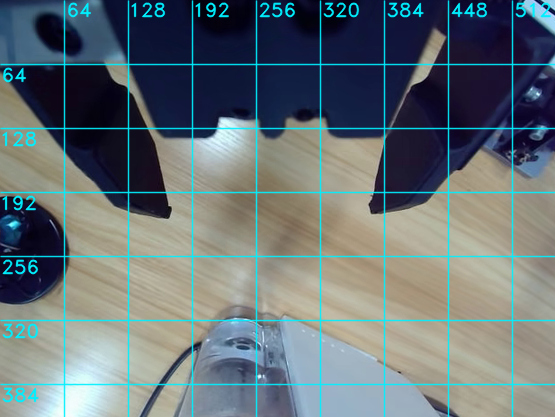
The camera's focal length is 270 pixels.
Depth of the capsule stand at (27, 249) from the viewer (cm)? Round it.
25cm.
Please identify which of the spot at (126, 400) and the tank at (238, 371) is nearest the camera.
The tank at (238, 371).
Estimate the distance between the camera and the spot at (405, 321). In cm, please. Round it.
32cm.
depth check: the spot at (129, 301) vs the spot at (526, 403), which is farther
The spot at (526, 403).
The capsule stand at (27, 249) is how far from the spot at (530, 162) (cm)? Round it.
54cm.
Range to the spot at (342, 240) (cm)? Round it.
30cm.
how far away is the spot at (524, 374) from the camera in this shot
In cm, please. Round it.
34cm.
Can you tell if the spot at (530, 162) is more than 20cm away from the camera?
Yes.
